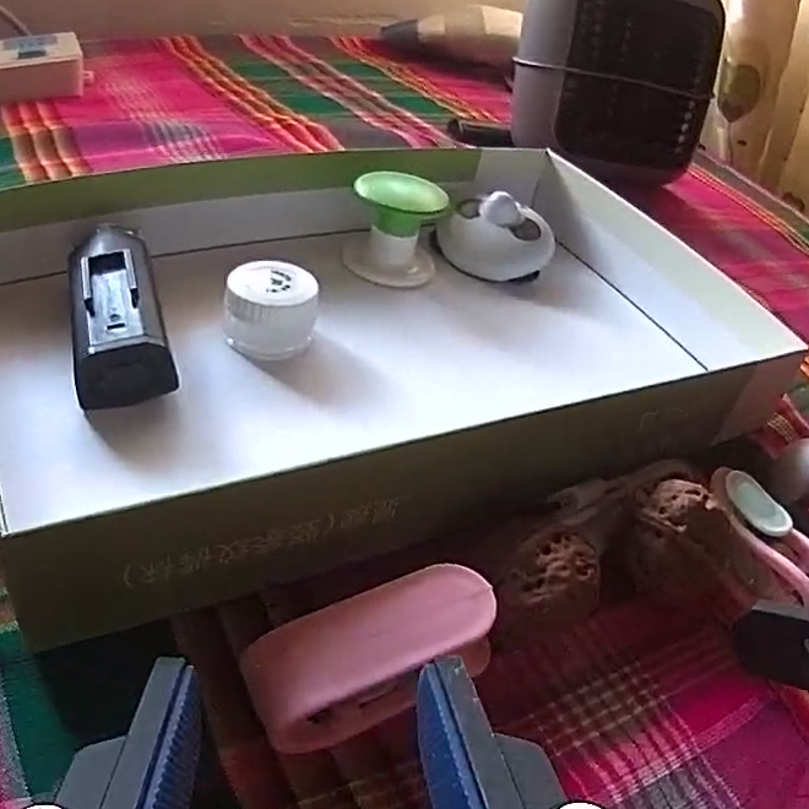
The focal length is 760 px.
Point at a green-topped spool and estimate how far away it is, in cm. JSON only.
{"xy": [397, 222], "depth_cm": 24.4}
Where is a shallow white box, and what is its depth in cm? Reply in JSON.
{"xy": [736, 372], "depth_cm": 18.8}
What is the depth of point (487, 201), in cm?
26.3
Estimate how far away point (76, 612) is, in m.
0.138
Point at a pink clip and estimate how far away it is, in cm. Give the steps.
Position in the image: (370, 653)
Endpoints: (254, 709), (497, 608)
Size in pixels = sqrt((497 - 254)**2 + (709 - 608)**2) = 263 px
Actual size ~ 4.8 cm
Depth = focal length * actual size / size in pixels = 760 * 4.8 / 263 = 13.9 cm
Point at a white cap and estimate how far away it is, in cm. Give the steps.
Position in the image: (267, 308)
Endpoints: (223, 311), (319, 311)
Size in pixels = 319 - 223 = 96 px
Actual size ~ 2.7 cm
Depth = focal length * actual size / size in pixels = 760 * 2.7 / 96 = 21.4 cm
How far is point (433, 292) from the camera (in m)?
0.256
